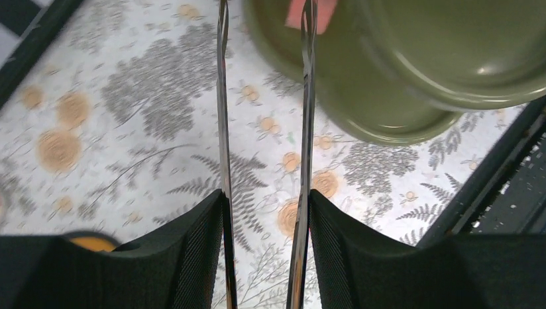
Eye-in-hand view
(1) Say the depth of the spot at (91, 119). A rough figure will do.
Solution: 27 cm
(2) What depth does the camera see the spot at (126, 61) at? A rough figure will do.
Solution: 27 cm
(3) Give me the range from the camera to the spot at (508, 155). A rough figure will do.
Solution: 29 cm
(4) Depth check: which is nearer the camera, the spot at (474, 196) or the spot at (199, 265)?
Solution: the spot at (199, 265)
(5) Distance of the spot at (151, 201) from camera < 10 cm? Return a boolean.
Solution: false
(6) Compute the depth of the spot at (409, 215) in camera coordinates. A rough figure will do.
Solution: 29 cm
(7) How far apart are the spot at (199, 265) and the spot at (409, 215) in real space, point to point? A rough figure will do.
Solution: 26 cm
